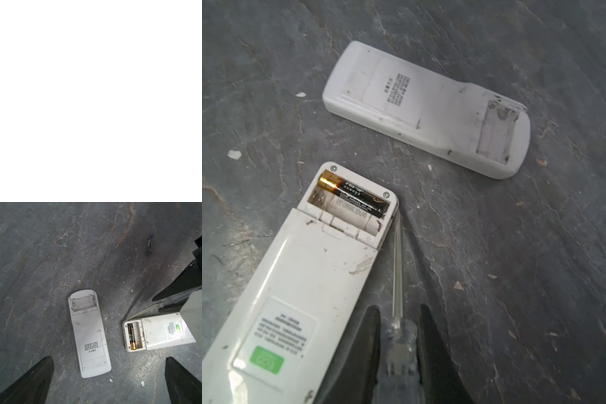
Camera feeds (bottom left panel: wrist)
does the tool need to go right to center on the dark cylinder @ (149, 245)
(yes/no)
Yes
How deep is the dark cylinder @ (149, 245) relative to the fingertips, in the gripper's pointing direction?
8.2 inches
